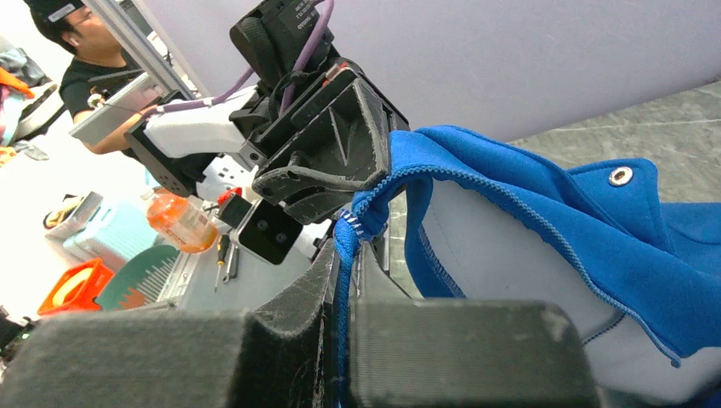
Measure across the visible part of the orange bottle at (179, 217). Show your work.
True size ~ 9.5 cm
Endpoints: (164, 236), (191, 203)
Size in pixels = sqrt((191 - 164)**2 + (236 - 203)**2) = 43 px
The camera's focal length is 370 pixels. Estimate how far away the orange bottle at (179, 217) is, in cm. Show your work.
Depth = focal length * true size / size in pixels = 370 * 9.5 / 43 = 81.7 cm
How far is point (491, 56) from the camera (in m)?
0.642
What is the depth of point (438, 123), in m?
0.741
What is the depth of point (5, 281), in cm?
204.5
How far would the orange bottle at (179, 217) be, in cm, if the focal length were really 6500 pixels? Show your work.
Depth = focal length * true size / size in pixels = 6500 * 9.5 / 43 = 1436.0 cm
